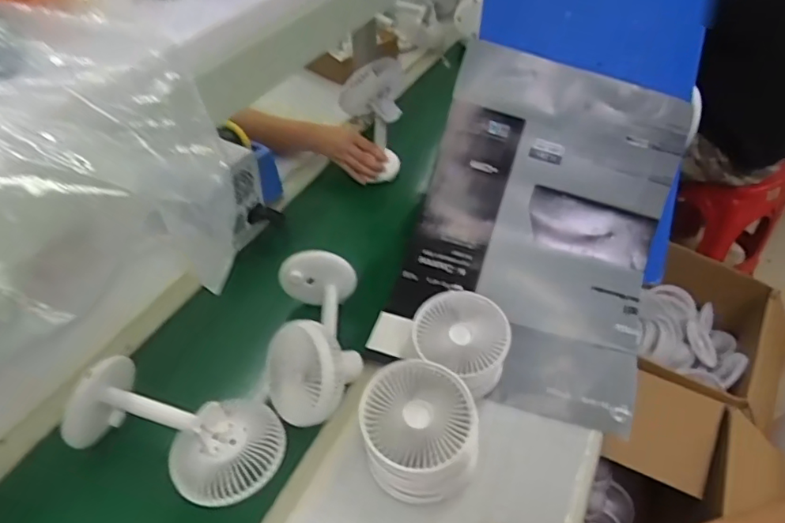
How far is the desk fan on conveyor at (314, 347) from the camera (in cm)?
73.9
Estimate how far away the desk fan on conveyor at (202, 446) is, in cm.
65.5
